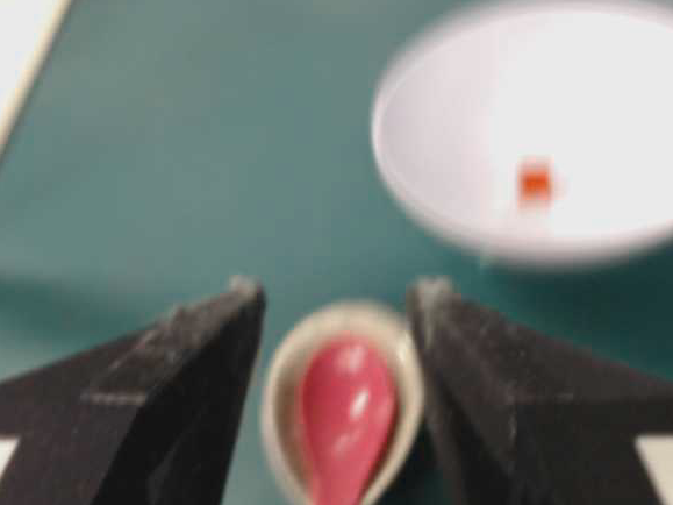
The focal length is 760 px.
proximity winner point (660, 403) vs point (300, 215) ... Point (660, 403).
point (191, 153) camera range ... 45.5 centimetres.
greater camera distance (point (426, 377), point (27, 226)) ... Point (27, 226).
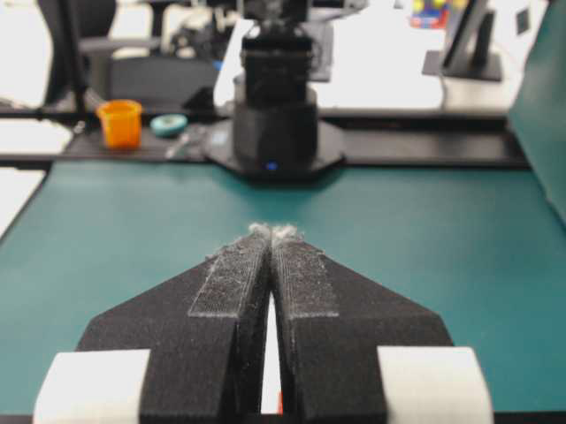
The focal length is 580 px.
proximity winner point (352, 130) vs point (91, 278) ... Point (91, 278).
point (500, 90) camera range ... 118.9 centimetres.
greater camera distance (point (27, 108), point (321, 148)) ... Point (27, 108).
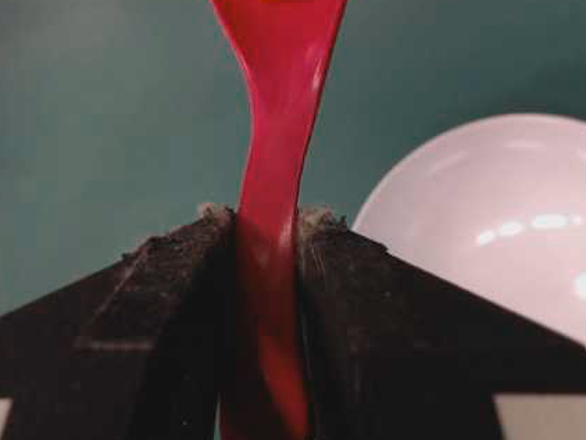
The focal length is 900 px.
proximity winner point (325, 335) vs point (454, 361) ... Point (454, 361).
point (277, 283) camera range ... 13.7 centimetres.
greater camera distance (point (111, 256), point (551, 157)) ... Point (111, 256).
